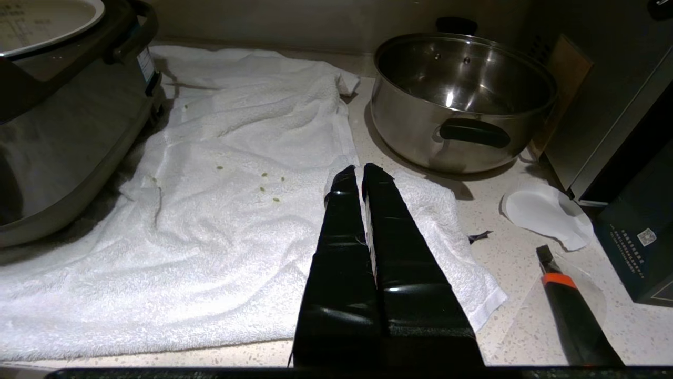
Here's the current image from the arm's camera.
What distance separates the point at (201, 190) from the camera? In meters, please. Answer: 0.419m
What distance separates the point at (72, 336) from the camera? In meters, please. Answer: 0.296m
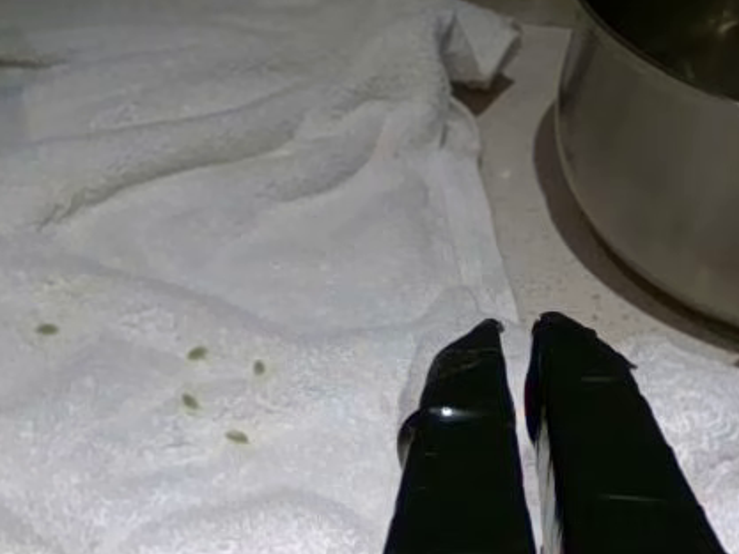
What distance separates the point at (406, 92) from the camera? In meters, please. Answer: 0.588m
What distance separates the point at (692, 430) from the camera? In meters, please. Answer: 0.329m
